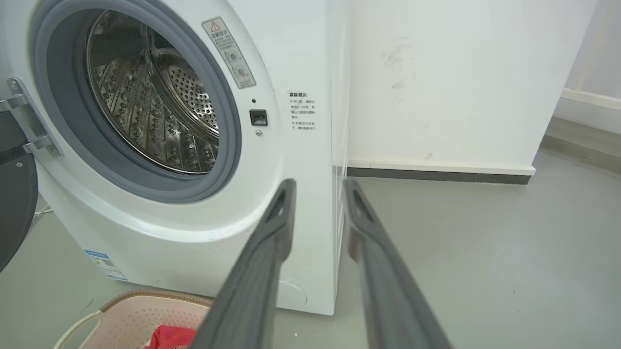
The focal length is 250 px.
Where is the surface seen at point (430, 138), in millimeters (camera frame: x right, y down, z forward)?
(429, -129, 896)

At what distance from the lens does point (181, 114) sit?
0.79m

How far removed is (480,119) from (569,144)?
62.2 cm

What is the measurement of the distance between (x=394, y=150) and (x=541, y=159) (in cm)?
69.2

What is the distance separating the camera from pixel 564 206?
816 millimetres

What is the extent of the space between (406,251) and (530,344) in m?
0.32

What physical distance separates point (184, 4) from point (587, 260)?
1070 millimetres

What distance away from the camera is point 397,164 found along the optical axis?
3.198ft

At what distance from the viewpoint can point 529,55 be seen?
27.28 inches

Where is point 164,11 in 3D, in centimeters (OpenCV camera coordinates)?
(-17.0, -19.0, 28.8)

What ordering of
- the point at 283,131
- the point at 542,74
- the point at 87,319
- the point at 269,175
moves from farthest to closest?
the point at 542,74
the point at 87,319
the point at 269,175
the point at 283,131

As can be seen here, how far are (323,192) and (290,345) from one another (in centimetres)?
39.3

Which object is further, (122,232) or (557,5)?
(557,5)

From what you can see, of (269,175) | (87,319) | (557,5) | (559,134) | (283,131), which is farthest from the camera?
(559,134)

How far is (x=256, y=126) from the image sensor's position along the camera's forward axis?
1.153 feet

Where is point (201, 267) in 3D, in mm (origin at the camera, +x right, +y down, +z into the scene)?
(-234, 199, 545)

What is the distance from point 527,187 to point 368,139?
0.62m

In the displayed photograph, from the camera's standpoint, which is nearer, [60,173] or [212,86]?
[212,86]

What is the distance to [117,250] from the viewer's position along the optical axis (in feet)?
1.89

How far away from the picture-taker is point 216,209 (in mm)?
464

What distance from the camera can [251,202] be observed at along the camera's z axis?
0.44 meters

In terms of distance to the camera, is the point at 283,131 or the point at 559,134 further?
the point at 559,134

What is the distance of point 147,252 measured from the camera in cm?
55.4
